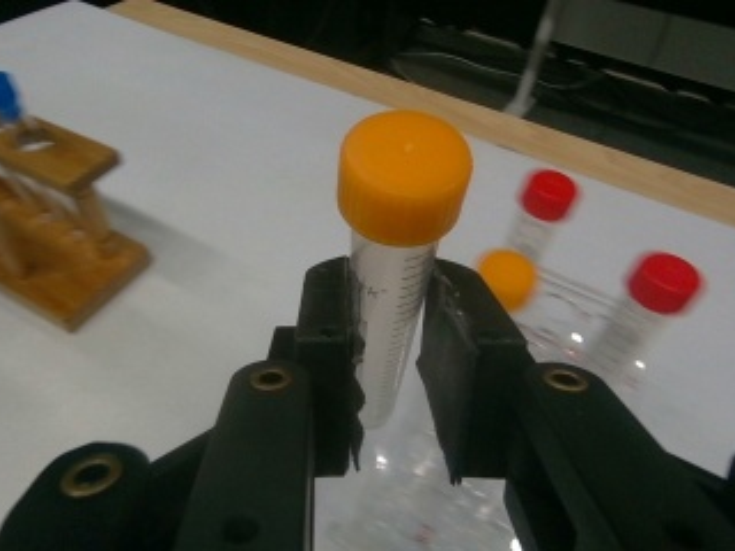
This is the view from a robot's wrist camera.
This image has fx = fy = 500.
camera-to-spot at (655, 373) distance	0.299 m
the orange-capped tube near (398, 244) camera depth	0.067 m
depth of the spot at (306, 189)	0.381 m
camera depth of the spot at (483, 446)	0.082 m
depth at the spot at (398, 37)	1.805 m
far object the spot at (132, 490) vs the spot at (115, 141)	the spot at (115, 141)
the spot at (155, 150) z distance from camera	0.398 m
